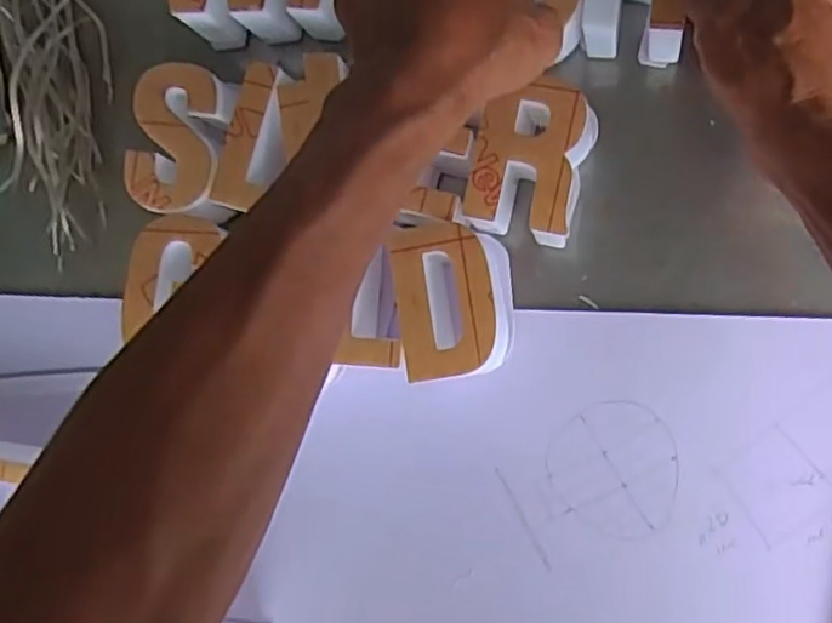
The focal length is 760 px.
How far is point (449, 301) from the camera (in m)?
0.401
